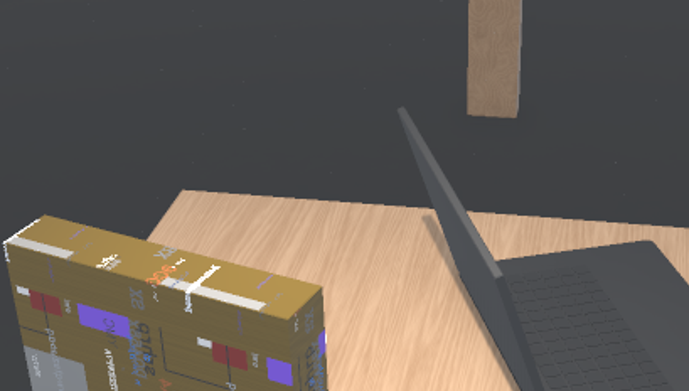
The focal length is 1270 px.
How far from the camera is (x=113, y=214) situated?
2.94 metres

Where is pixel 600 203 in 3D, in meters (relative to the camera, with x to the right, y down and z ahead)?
(0.590, 0.017, 2.909)

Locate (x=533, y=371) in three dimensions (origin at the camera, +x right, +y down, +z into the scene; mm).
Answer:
(157, 147, 1049)

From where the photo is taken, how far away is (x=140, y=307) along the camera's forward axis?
1.06m

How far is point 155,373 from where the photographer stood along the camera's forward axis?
1087 mm

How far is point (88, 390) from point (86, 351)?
0.144ft

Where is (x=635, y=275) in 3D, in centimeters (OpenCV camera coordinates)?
(31.5, 8.6, 135.8)

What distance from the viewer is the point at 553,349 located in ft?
4.07

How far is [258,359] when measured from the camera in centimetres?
101.9

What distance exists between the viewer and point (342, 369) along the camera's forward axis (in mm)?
1247

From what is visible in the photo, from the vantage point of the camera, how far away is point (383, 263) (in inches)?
56.03

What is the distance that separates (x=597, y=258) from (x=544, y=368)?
22.1 centimetres

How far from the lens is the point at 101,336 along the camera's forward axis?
109.9cm

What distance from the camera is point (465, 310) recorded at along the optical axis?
1332mm
